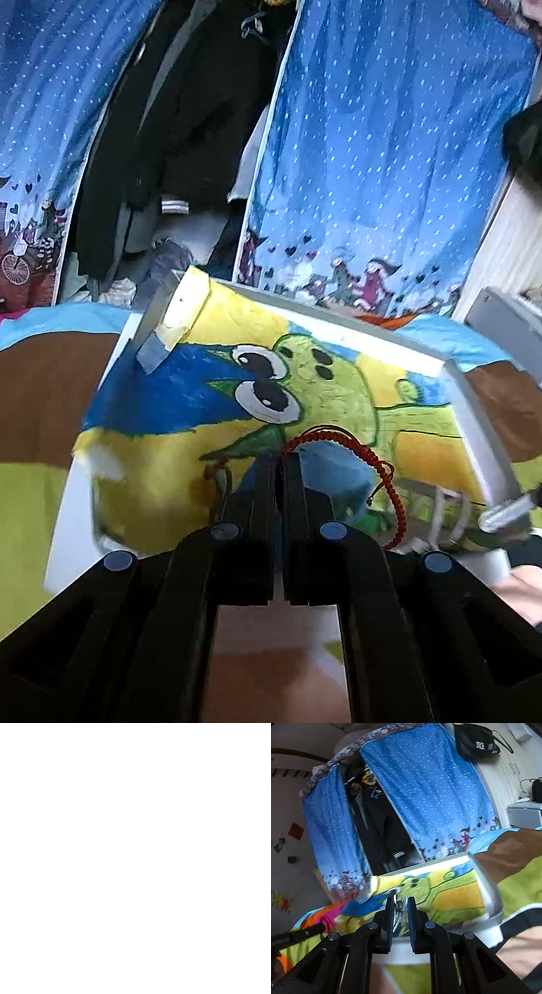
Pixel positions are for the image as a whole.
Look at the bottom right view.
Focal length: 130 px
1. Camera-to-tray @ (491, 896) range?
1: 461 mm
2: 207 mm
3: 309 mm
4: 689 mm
2
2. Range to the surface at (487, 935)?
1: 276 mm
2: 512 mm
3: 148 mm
3
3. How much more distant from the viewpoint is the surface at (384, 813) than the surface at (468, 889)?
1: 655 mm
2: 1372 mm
1
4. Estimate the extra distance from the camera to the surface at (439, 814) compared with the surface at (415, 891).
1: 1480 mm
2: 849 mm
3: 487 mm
3
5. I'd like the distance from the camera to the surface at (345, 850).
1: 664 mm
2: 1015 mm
2
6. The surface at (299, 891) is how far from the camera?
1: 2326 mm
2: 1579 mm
2
